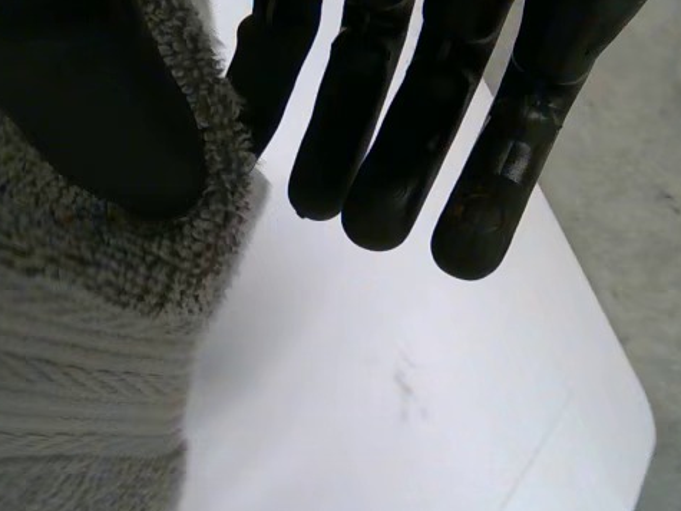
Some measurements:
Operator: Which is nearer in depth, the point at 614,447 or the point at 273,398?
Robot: The point at 273,398
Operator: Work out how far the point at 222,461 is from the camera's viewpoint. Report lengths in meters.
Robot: ~0.256m
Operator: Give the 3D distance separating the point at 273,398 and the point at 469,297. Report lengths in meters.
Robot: ~0.223m
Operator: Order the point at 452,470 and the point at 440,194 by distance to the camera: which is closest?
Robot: The point at 452,470
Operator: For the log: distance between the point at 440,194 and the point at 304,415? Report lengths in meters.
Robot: ~0.255m
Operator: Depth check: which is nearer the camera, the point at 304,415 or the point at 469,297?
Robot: The point at 304,415
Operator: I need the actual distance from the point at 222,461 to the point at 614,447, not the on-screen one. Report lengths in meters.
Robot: ~0.444m
